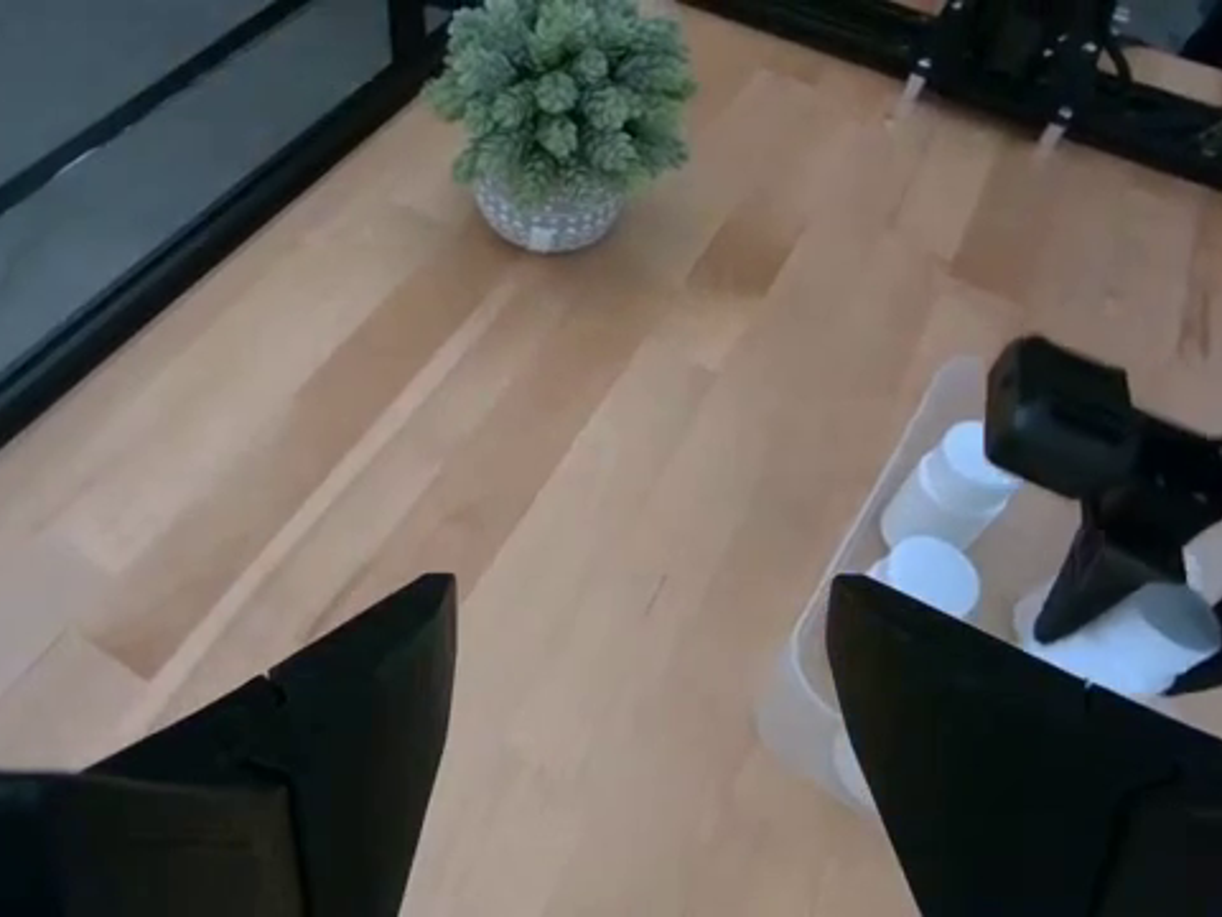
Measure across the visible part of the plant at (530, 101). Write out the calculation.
Real size ≈ 13.9 cm
Edges: (434, 101), (683, 101)
Size in the image = 683 - 434 = 249 px
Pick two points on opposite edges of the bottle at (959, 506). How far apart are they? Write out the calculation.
Real size ≈ 4.3 cm
Edges: (916, 467), (984, 529)
Size in the image = √((984 - 916)² + (529 - 467)²) = 92 px
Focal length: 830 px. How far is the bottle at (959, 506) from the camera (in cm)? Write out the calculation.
Distance from the camera = focal length · real size / size in the image = 830 · 4.3 / 92 = 38.8 cm
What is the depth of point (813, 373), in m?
0.487
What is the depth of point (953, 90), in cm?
64.7
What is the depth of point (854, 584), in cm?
10.0
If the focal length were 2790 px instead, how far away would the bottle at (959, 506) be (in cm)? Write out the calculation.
Distance from the camera = focal length · real size / size in the image = 2790 · 4.3 / 92 = 130.4 cm
